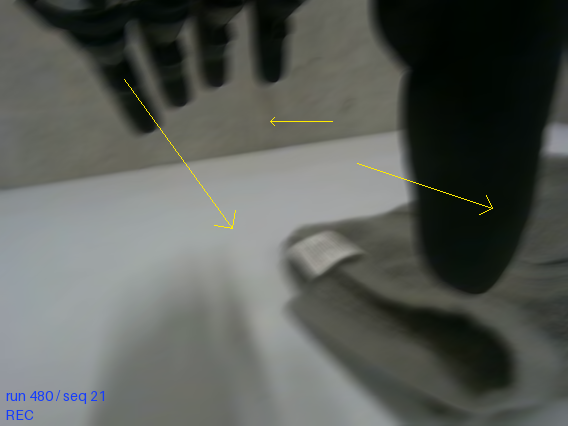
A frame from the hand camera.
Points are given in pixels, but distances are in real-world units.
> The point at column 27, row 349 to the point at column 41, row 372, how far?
Approx. 30 mm
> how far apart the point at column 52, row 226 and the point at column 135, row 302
Approx. 239 mm
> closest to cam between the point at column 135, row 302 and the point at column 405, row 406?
The point at column 405, row 406
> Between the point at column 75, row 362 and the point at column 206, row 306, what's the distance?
Approx. 90 mm
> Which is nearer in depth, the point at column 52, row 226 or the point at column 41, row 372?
The point at column 41, row 372
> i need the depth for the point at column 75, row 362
Approx. 221 mm
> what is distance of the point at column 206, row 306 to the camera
Approx. 263 mm
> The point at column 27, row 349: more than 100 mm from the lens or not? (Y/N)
Y
